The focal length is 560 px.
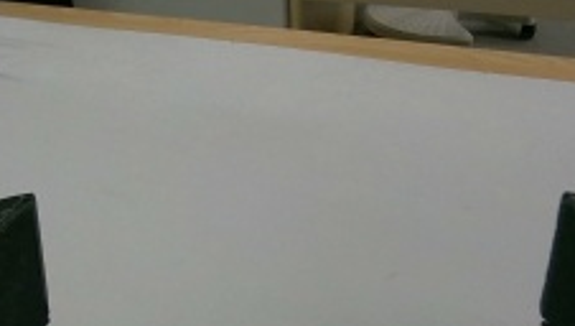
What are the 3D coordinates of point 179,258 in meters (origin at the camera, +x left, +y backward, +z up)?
(0.049, -0.247, -0.043)

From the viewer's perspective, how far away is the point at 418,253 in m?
0.248

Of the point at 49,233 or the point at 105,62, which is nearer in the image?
the point at 49,233

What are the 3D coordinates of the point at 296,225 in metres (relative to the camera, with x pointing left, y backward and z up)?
(-0.004, -0.265, -0.030)

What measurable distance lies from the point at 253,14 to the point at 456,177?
137.7cm

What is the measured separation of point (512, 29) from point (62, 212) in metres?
2.131

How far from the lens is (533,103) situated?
360 mm

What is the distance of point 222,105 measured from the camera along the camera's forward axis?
0.373 meters

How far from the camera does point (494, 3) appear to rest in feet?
4.557

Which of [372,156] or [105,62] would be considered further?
[105,62]

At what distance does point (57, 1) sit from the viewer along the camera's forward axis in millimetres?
1586

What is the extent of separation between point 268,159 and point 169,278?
0.102 m

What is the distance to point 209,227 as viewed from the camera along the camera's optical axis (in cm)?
26.5

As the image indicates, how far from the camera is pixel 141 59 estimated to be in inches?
17.68

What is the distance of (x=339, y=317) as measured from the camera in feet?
0.714

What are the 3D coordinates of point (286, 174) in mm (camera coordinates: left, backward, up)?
(1, -301, -6)

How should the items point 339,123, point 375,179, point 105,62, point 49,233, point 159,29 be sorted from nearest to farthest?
point 49,233 < point 375,179 < point 339,123 < point 105,62 < point 159,29

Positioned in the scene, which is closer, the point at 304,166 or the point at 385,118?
the point at 304,166

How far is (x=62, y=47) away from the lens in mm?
479

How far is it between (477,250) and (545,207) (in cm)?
4.9

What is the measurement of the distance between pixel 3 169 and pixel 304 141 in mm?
178

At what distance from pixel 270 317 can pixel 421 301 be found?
60 mm

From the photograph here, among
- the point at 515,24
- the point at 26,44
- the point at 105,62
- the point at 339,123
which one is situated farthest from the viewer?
the point at 515,24
